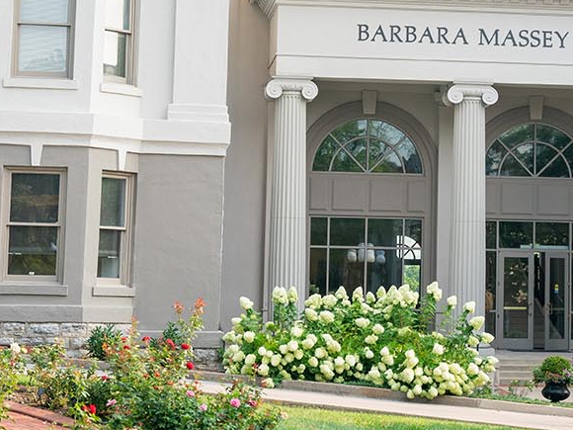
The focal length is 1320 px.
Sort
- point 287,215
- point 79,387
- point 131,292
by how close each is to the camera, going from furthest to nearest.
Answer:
point 287,215, point 131,292, point 79,387

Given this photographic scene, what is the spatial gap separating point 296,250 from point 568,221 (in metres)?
7.64

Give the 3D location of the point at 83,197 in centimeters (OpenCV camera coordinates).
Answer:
(-335, -30, 2239)

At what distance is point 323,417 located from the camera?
15562 millimetres

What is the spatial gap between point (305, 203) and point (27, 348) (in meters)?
10.8

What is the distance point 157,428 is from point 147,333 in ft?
37.5

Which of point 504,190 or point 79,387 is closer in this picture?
point 79,387

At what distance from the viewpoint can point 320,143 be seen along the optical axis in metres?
32.3

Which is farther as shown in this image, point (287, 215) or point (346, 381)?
point (287, 215)

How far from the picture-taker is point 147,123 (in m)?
23.3

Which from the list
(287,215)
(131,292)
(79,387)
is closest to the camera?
(79,387)

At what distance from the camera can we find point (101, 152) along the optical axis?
22.7 meters

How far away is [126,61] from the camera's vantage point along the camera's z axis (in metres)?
23.5

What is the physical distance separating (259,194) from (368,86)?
12.0 ft

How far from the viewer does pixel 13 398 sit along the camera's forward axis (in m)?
15.1

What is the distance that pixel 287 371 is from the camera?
1994cm

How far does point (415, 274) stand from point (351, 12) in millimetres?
6952

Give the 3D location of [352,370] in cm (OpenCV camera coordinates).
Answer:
(99, 234, 1998)

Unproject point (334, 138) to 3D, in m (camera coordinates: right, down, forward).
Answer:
(1.17, -1.86, 32.39)

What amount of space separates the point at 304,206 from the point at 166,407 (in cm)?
1862

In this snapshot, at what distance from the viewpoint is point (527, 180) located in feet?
106

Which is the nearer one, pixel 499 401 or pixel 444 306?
pixel 499 401

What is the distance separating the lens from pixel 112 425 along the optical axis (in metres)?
10.5
